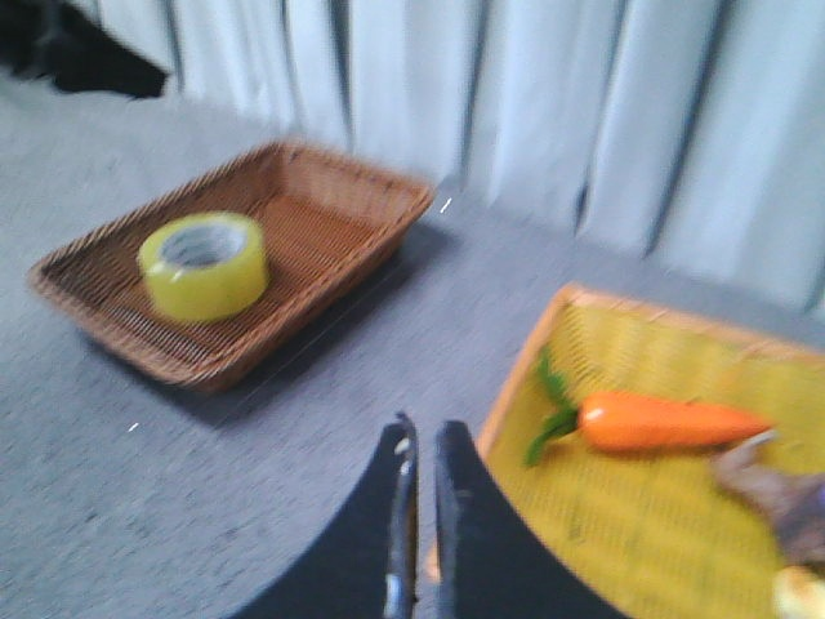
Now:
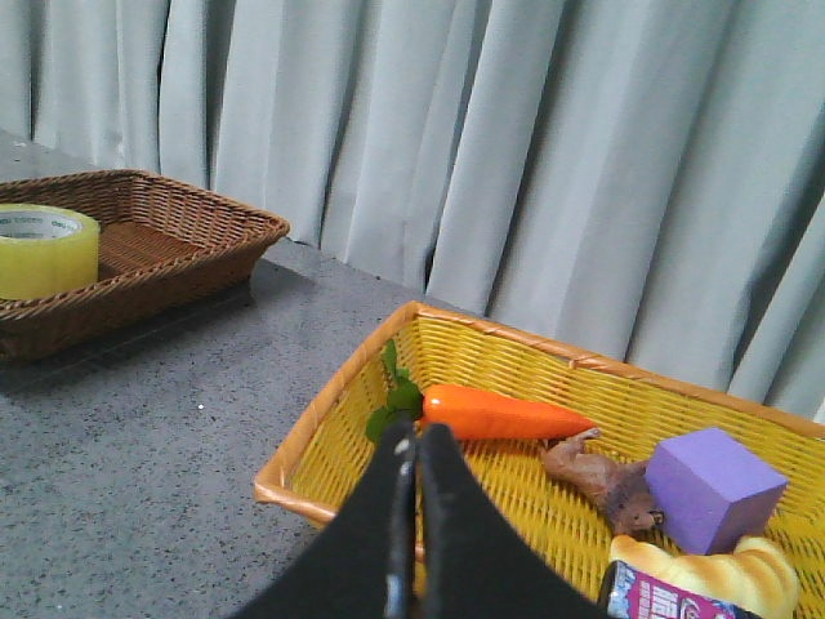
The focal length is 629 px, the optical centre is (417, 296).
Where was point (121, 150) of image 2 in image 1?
[263, 96]
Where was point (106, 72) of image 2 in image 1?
[235, 21]
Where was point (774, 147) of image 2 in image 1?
out of view
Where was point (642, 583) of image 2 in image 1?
out of view
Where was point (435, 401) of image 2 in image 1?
[592, 413]
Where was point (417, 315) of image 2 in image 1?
[573, 306]
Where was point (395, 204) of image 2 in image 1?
[541, 145]
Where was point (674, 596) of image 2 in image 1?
out of view
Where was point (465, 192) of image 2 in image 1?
[621, 129]
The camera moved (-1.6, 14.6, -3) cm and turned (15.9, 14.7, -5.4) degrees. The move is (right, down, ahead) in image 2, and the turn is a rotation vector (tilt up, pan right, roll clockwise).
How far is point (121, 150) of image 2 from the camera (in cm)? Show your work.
In image 1: (263, 96)
Lens distortion: small
Without the rotation = (263, 96) rotated by (-15.9, -14.7, 5.4) degrees = (102, 246)
Disparity in y = 246 - 150 = 96 px
Pixels from centre = 246 - 296 = -50 px
Depth = (focal length · move down - pixels from centre · move ahead) / disparity = (629 · 14.6 - (-50) · (-3)) / 96 = (9183.4 - 150) / 96 = 9033.4 / 96 = 94.1 cm
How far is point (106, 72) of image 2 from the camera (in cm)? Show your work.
In image 1: (235, 21)
Lens distortion: small
Without the rotation = (235, 21) rotated by (-15.9, -14.7, 5.4) degrees = (87, 170)
Disparity in y = 170 - 72 = 98 px
Pixels from centre = 170 - 296 = -126 px
Depth = (focal length · move down - pixels from centre · move ahead) / disparity = (629 · 14.6 - (-126) · (-3)) / 98 = (9183.4 - 378) / 98 = 8805.4 / 98 = 89.9 cm
